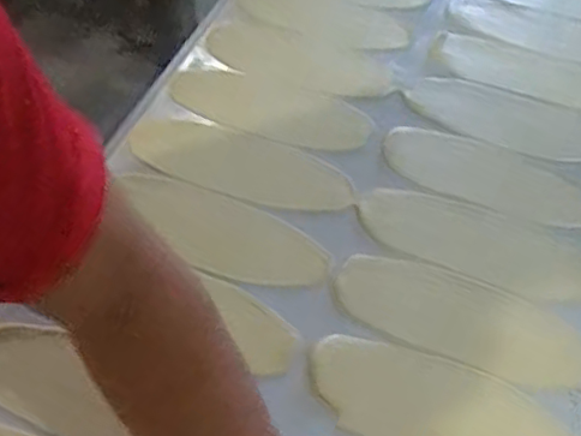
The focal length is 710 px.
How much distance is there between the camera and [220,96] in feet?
2.66

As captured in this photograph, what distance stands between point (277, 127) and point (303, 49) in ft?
0.53

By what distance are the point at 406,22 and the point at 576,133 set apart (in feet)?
0.86

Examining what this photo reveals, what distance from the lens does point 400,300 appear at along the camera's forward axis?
2.074 feet

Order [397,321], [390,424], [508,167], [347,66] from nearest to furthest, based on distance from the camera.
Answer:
[390,424] < [397,321] < [508,167] < [347,66]

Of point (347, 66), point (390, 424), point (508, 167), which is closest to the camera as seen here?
point (390, 424)

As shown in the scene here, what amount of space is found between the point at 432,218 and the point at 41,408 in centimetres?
40.0

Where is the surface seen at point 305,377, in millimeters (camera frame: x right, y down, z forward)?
(12, 130, 580)

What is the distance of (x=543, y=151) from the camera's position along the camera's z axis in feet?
2.54

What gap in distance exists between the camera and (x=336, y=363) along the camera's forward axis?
23.29 inches

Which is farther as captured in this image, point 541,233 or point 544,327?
point 541,233

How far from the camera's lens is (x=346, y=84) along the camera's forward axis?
0.84 metres

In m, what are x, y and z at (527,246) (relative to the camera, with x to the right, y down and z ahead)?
(0.227, 0.028, 0.692)

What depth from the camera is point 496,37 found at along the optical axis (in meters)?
0.91

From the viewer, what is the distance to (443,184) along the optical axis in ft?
2.42

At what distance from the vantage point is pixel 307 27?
925 mm

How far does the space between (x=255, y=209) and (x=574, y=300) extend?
304 millimetres

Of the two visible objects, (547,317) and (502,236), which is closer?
(547,317)

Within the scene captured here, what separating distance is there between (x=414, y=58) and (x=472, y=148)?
0.511 ft

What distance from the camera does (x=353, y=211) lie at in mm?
700

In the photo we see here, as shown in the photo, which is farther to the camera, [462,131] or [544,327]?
[462,131]

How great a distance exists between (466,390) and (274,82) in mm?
425

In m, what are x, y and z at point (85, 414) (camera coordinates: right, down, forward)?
(-0.160, 0.154, 0.552)
